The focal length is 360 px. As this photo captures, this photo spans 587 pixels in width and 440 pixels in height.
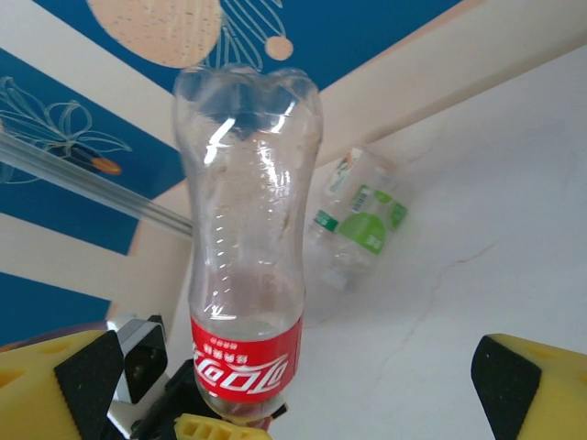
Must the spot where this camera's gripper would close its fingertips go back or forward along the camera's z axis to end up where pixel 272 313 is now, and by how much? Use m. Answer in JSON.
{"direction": "forward", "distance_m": 0.082}

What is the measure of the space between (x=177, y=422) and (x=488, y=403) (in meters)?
0.214

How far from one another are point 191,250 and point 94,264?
0.243 m

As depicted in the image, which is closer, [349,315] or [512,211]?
[512,211]

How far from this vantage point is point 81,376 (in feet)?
0.257

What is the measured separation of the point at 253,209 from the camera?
0.529 feet

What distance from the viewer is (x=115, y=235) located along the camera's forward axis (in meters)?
0.841

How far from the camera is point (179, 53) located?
1.594 ft

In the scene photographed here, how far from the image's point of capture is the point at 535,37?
0.405m

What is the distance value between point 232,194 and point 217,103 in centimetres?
3.8

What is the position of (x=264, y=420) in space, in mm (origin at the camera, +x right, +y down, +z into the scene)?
(-17, 129, 231)

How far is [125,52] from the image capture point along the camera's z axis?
49.5cm

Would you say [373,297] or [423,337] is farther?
[373,297]

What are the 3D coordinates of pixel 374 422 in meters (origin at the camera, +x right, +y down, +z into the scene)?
(0.092, 0.223, 0.395)

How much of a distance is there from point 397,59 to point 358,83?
0.062m

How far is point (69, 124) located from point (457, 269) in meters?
0.683

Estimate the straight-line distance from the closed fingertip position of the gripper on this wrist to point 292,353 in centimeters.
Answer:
10.6

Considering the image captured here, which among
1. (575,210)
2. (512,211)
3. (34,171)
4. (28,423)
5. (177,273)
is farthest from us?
(177,273)

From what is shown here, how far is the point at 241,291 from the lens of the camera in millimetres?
170

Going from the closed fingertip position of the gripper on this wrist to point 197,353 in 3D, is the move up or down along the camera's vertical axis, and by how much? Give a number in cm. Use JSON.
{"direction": "down", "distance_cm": 3.7}

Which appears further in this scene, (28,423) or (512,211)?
(512,211)

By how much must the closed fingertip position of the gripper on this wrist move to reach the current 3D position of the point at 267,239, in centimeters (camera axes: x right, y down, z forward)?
(-1.3, -2.4, 7.5)

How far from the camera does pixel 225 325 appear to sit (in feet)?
0.564

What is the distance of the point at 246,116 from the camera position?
14.6cm

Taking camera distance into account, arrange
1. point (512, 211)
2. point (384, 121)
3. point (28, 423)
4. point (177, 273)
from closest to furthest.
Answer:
point (28, 423) → point (512, 211) → point (384, 121) → point (177, 273)

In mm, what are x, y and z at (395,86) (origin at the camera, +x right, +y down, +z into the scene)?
(142, -182, 489)

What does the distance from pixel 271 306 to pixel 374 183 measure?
1.070 ft
